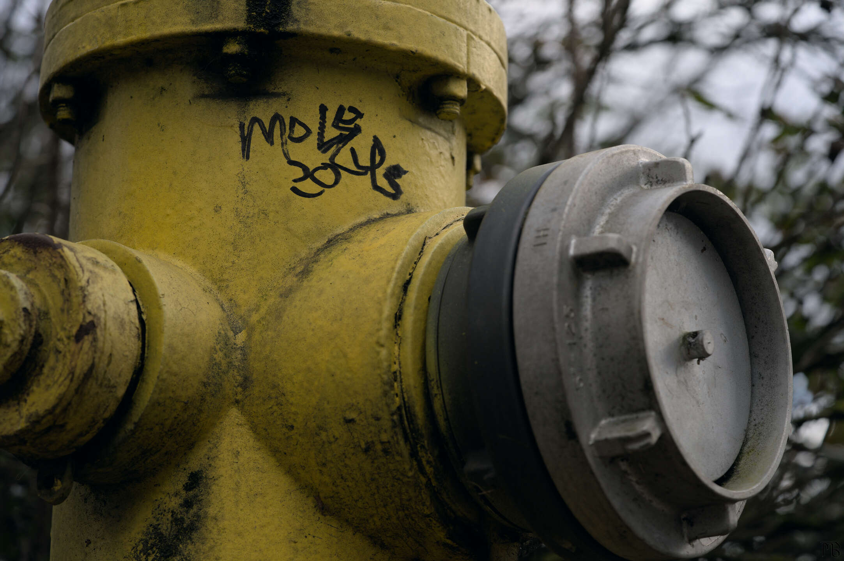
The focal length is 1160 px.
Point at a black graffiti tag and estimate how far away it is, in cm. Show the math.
Position in the image: (330, 148)
Edge pixels: (241, 124), (406, 173)
Size in the image = √((406 - 241)² + (173 - 124)²) = 172 px
Actual size ≈ 8.9 cm
Distance from the camera = focal length × actual size / size in the image = 1160 × 8.9 / 172 = 60.0 cm
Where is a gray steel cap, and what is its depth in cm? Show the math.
Position in the image: (649, 352)
Edge pixels: (615, 149), (683, 554)
Size in the image = √((683 - 615)² + (554 - 149)²) = 411 px
Actual size ≈ 17.5 cm
Distance from the camera = focal length × actual size / size in the image = 1160 × 17.5 / 411 = 49.4 cm
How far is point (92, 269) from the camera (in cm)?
52.4
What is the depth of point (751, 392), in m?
0.558
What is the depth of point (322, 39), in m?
0.586
